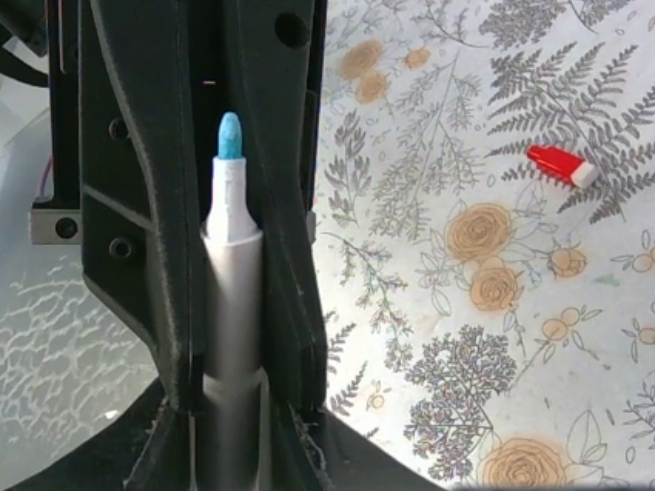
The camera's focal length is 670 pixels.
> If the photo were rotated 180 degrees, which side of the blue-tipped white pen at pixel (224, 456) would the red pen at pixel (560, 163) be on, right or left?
Left
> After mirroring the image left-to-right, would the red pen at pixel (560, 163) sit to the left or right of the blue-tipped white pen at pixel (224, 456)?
Left
